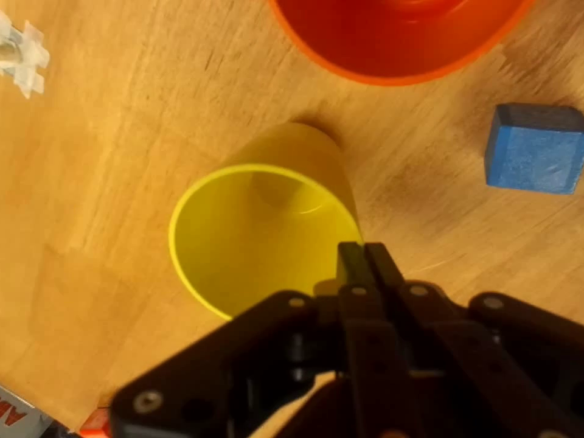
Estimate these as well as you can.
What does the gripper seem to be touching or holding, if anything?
The rim of the yellow cup
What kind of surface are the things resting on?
They are resting on a light brown wooden surface.
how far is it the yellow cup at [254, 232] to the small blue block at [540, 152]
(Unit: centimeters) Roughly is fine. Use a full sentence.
The yellow cup at [254, 232] and the small blue block at [540, 152] are 13cm apart.
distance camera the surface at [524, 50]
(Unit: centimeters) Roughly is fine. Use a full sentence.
From the viewpoint of this photo, the surface at [524, 50] is 19cm away.
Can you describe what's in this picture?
A yellow cup lies tipped on its side on a wooden surface, with the dark jaws of a gripper at its rim. An orange-red bowl is partly visible at the top, and a blue block sits on the right. Part of a small white object shows at the upper left, and bits of red and white things show at the lower left.
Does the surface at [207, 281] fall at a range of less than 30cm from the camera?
yes
